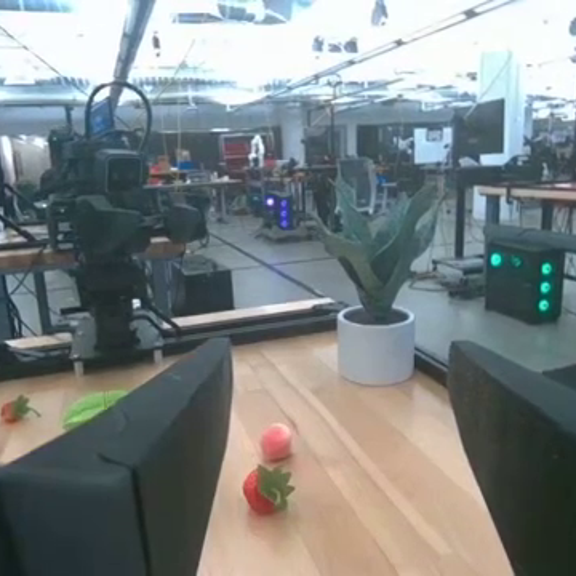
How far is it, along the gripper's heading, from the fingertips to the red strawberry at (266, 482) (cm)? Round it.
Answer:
23cm
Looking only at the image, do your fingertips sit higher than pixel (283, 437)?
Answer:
Yes
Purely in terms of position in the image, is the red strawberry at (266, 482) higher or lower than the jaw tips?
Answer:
Lower
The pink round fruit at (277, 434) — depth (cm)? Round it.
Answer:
48cm
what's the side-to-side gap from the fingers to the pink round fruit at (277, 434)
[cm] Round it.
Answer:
2cm left
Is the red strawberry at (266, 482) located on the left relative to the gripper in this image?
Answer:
Yes
